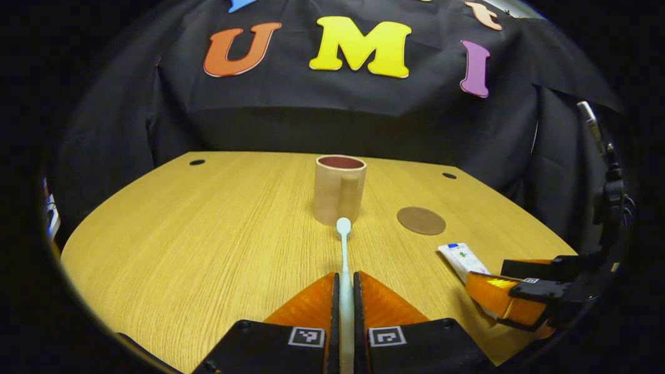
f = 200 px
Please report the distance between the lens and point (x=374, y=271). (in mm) From where the picture was taken, point (x=374, y=271) is about 207 millimetres away.
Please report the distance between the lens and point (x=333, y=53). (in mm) From where the picture was taken, point (x=333, y=53) is about 526 millimetres away.
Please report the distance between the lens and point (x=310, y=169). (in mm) From where the picture was taken, point (x=310, y=169) is about 522 millimetres away.
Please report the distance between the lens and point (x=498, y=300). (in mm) From where the picture was taken, point (x=498, y=300) is about 94 millimetres away.
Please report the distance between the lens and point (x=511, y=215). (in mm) From where the picture was taken, point (x=511, y=215) is about 345 millimetres away.
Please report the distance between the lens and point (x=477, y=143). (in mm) From where the picture was taken, point (x=477, y=143) is about 649 millimetres away.
